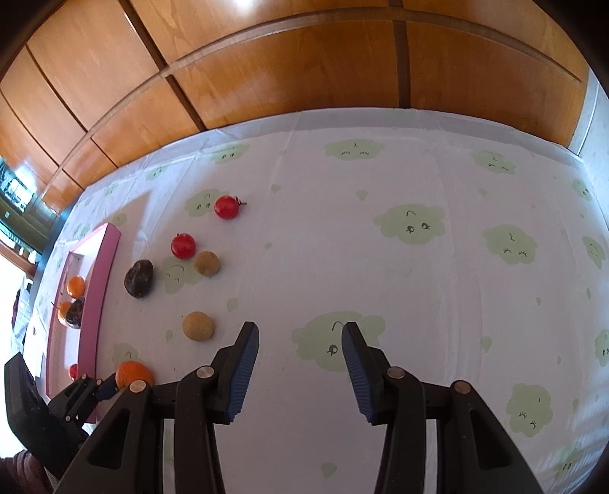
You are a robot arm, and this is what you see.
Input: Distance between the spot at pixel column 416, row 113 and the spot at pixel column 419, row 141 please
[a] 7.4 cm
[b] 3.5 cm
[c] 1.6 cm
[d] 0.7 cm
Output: a
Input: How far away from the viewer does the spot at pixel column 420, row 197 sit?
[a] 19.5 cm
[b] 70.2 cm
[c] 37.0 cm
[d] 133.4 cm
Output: a
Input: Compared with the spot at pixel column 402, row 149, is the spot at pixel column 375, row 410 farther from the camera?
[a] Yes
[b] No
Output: b
